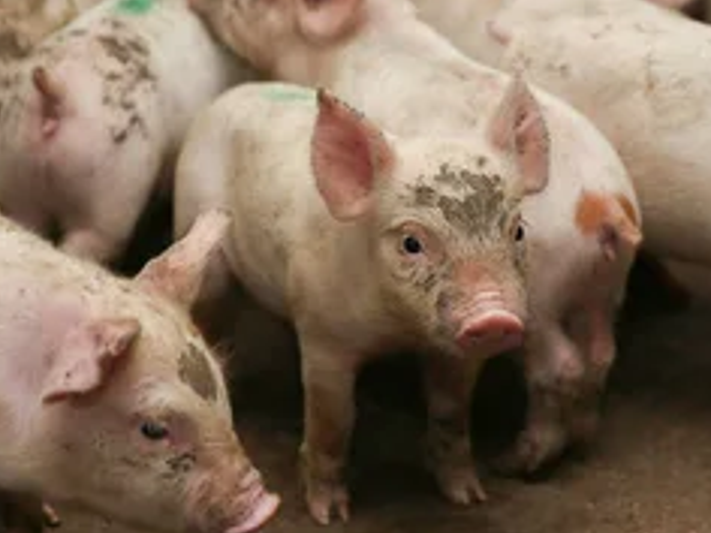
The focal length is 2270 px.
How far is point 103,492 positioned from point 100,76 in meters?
1.37

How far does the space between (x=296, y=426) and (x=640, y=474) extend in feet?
2.27

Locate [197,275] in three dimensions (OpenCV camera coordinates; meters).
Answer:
(-0.25, 0.01, 3.54)

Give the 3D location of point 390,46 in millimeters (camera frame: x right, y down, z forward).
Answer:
(69, -437, 4499)

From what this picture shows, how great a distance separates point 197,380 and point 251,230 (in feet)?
2.78

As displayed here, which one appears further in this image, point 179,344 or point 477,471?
point 477,471

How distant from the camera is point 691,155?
4212 mm

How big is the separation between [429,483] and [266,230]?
23.2 inches

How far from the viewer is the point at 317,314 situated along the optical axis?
393 centimetres

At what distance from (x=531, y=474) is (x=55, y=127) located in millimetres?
1119

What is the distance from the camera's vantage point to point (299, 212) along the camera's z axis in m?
3.98

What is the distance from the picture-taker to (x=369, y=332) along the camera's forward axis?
3873 millimetres

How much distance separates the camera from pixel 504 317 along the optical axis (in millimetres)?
3520

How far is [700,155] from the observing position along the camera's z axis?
4.20 meters

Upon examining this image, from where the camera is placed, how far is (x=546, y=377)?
415 cm

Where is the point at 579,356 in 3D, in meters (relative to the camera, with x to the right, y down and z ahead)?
(0.42, 0.17, 4.19)

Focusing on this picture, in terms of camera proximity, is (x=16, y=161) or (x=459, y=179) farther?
(x=16, y=161)

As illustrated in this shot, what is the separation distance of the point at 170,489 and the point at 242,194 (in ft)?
3.25

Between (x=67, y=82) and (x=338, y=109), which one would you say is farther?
(x=67, y=82)

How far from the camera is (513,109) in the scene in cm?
379

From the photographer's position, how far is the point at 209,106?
4.41m
